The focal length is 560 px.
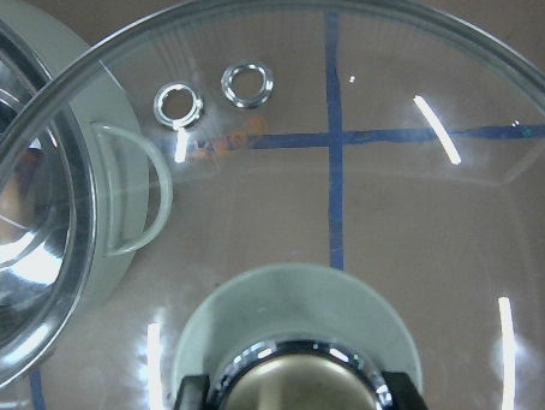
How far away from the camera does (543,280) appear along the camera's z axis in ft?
1.359

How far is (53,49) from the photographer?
11.78 inches

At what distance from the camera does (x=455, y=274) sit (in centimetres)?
42.9

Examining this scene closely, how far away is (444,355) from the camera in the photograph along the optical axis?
17.38 inches

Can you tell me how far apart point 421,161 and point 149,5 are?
0.733 ft

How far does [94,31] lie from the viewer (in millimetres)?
392

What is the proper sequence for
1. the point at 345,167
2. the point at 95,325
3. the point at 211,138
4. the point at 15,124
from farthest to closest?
the point at 95,325
the point at 345,167
the point at 211,138
the point at 15,124

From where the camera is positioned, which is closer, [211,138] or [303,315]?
[303,315]

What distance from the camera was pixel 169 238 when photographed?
16.49 inches

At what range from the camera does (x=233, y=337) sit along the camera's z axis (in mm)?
154

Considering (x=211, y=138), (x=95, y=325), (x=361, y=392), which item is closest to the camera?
(x=361, y=392)

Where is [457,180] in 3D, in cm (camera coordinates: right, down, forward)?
(13.3, -1.7, 40.6)

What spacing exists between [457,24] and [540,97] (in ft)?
0.119

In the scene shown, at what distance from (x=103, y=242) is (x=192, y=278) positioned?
0.097m

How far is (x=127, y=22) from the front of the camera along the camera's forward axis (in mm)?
391

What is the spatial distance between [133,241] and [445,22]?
25.6 cm

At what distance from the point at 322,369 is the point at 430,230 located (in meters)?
0.309

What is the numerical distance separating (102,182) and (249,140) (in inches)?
4.48

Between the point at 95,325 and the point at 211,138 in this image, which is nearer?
the point at 211,138

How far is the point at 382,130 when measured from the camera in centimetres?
40.4

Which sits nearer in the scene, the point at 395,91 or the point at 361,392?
the point at 361,392

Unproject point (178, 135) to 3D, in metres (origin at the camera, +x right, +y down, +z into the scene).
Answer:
(-0.063, -0.047, 0.371)

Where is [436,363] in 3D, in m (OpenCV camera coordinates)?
(0.127, 0.123, 0.440)
